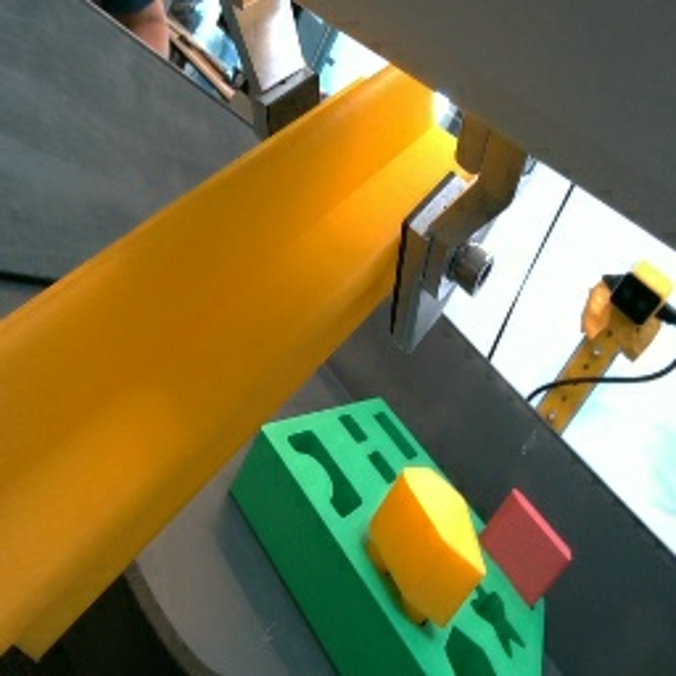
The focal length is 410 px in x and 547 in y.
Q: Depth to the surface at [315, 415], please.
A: ~36.1 cm.
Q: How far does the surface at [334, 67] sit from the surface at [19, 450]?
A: ~497.5 cm.
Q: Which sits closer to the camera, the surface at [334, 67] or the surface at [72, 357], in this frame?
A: The surface at [72, 357].
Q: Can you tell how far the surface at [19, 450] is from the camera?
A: ~7.7 cm.
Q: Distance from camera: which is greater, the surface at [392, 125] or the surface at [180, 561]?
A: The surface at [180, 561].
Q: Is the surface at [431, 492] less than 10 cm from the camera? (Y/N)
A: N.
